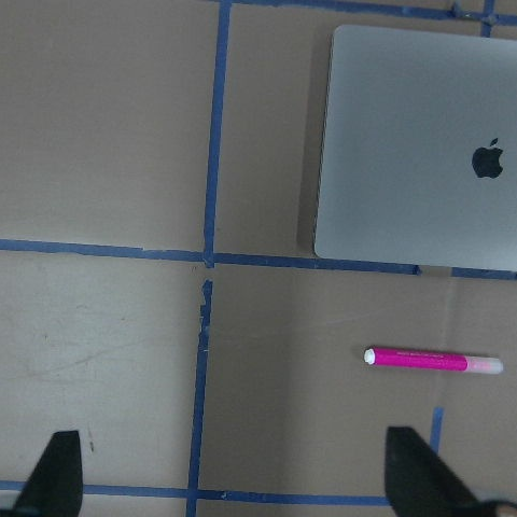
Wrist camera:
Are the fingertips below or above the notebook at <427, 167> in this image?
The fingertips appear below the notebook at <427, 167> in the image.

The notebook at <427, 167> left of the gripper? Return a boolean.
false

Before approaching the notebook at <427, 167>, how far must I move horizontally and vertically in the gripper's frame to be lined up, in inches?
Move the gripper 8.1 inches to the right and 4.3 inches up.

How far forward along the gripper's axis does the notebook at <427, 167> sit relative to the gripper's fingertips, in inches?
12.6 inches more.

